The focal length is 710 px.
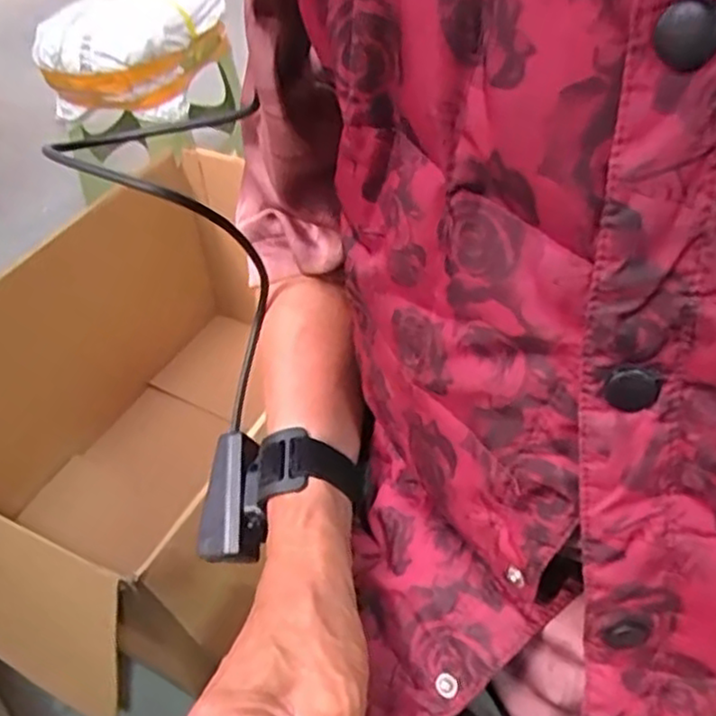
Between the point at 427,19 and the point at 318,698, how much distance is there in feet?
0.836

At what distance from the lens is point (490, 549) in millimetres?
284

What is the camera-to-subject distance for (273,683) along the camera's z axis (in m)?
0.292

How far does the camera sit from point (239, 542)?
1.244 ft

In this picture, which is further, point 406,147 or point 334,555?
point 334,555

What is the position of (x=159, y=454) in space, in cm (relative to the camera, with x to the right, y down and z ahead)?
(-38.6, 18.6, 136.3)

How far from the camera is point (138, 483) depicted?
133.1 centimetres

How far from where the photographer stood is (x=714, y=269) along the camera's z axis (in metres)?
0.182

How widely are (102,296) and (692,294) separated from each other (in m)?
1.101

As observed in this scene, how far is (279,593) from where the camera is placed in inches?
12.50

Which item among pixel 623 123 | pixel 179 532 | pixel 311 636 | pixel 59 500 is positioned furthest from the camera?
pixel 59 500

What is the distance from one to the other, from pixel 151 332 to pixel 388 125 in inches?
43.79

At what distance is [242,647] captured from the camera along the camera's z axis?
0.305 m

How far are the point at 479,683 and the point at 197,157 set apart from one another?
1.104 meters

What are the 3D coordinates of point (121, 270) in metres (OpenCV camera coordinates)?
(-0.397, -0.146, 1.178)

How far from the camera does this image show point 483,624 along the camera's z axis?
316mm

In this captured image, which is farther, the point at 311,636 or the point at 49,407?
the point at 49,407

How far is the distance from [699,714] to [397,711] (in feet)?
0.420

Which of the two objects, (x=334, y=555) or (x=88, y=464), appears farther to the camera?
(x=88, y=464)

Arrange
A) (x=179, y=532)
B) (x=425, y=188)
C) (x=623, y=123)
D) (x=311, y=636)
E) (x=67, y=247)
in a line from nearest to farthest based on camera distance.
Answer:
(x=623, y=123)
(x=425, y=188)
(x=311, y=636)
(x=179, y=532)
(x=67, y=247)

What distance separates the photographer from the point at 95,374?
1207mm

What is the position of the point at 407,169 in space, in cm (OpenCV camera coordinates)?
(1.7, -6.5, 24.6)

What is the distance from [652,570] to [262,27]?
0.794 feet
